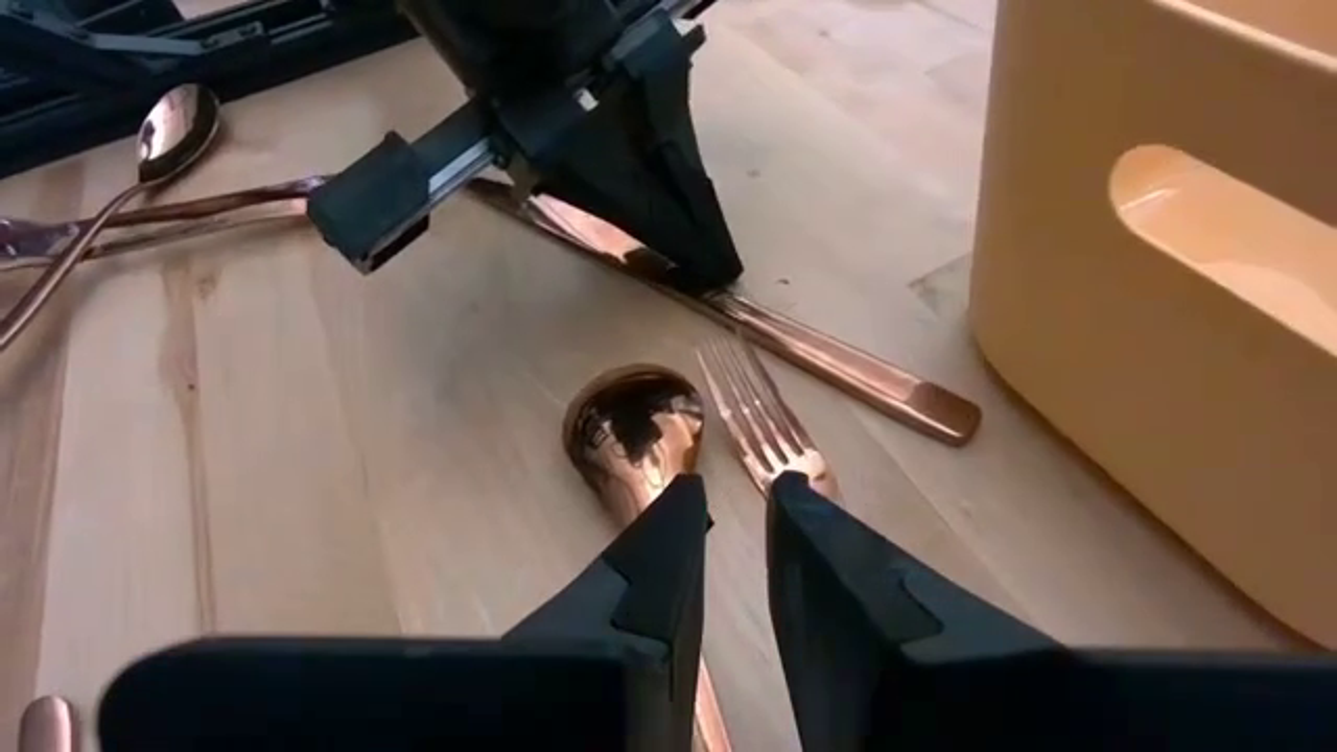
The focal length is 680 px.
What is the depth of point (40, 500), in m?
0.22
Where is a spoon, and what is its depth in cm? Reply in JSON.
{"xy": [634, 420], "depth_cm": 20.6}
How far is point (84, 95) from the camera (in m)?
0.34
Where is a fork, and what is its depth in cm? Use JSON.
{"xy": [773, 441], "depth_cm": 20.0}
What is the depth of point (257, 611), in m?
0.19
